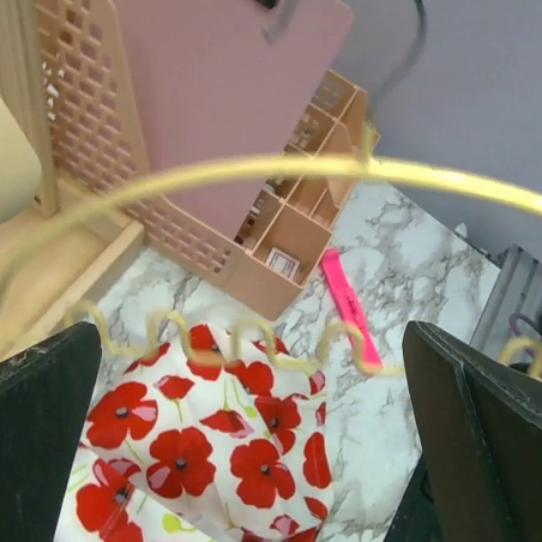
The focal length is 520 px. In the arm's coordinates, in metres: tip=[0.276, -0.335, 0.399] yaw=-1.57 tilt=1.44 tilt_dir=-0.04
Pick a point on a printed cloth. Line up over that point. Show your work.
Printed cloth: at (202, 474)
Spot straight below the gripper: (125, 509)
Error right in the image ≈ 0.056 m
Error up in the image ≈ 0.024 m
Image right, in the arm's axes = (cos(yaw), sin(yaw)) = (cos(-1.57), sin(-1.57)) = (0.001, -1.000)
Image up, in the arm's axes = (-sin(yaw), cos(yaw)) = (1.000, 0.001)
Move = error right * image right + error up * image up = 0.056 * (0.001, -1.000) + 0.024 * (1.000, 0.001) = (0.024, -0.056) m
New position = tip + move = (0.276, -0.335) + (0.024, -0.056) = (0.300, -0.391) m
Length of the move = sqrt(0.024^2 + (-0.056)^2) = 0.061 m
Already lined up (within 0.02 m)? 0.061 >= 0.02, so no
